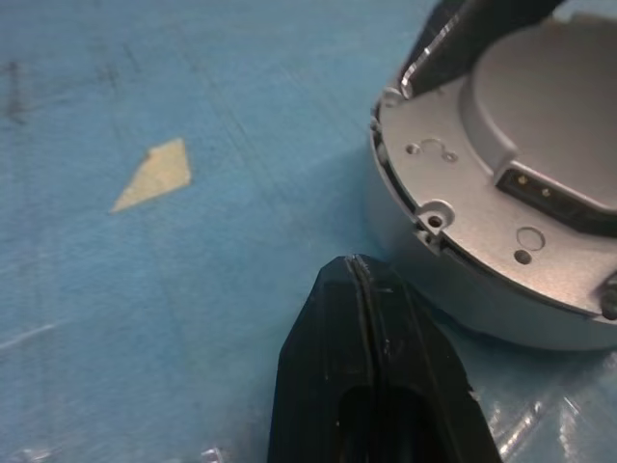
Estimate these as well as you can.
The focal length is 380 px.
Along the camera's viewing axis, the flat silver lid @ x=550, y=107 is 8.5 cm out.
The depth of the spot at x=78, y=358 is 10.7 cm.
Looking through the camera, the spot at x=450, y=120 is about 9.1 cm away.
